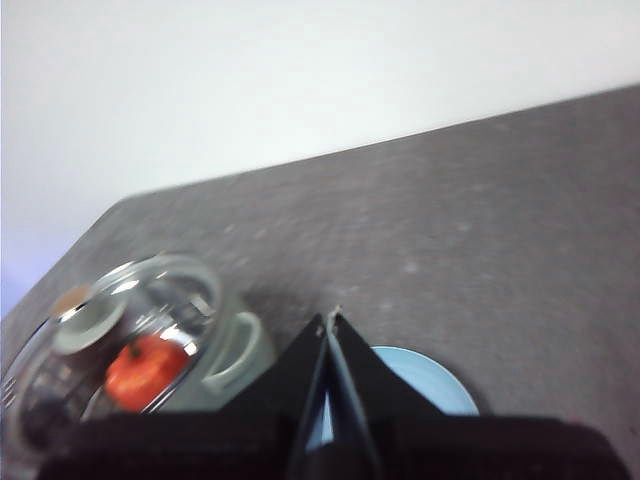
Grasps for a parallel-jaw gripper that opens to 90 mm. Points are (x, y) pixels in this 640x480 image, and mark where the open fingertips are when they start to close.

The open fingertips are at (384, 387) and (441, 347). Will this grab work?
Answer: Yes

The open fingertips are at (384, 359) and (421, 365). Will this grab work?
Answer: No

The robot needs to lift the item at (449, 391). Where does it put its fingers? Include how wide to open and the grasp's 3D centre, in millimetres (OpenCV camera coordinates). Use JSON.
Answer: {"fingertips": [[400, 382], [425, 353]], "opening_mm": 38, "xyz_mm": [82, 123, 431]}

